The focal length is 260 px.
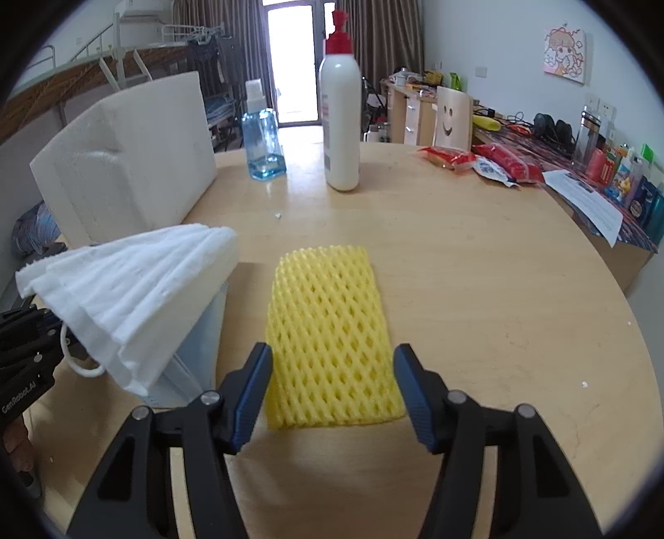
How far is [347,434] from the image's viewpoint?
10.7cm

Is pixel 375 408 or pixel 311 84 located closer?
pixel 375 408

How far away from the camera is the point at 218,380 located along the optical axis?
0.125 m

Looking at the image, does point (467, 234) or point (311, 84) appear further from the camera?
point (311, 84)

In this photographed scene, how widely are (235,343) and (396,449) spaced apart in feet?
0.352

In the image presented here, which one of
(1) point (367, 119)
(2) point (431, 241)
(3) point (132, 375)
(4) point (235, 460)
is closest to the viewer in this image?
(3) point (132, 375)

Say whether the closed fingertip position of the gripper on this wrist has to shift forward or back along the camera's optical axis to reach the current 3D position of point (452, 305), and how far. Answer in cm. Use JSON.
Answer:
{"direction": "forward", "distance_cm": 2.7}

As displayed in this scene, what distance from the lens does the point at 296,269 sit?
0.523 feet

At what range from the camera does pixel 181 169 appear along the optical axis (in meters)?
0.220

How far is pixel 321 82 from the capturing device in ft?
0.593

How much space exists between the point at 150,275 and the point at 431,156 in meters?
0.358

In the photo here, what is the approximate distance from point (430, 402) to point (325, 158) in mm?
240

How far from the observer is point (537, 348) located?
0.127 m

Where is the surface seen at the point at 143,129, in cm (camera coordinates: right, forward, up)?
(-16.5, 14.4, 13.3)

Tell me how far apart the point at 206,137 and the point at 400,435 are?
0.358 m

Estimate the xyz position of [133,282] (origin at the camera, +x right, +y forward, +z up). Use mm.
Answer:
(-81, 80, 0)

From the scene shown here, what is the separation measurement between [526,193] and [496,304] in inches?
9.85

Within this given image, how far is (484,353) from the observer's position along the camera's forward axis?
0.429 ft

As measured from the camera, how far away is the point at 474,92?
4.161 ft

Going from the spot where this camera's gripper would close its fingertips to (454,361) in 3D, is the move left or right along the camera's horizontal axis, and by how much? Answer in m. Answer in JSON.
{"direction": "right", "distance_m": 0.069}

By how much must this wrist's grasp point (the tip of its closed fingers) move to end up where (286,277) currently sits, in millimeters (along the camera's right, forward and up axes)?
(-29, 28, 39)

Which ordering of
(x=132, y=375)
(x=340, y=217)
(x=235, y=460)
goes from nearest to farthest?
(x=132, y=375)
(x=235, y=460)
(x=340, y=217)

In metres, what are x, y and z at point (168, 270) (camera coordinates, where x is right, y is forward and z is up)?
(-0.074, 0.097, 0.005)

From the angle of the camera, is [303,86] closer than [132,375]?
No

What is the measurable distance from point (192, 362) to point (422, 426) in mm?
108

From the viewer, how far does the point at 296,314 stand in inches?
5.35

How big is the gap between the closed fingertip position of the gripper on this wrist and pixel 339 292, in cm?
3.2
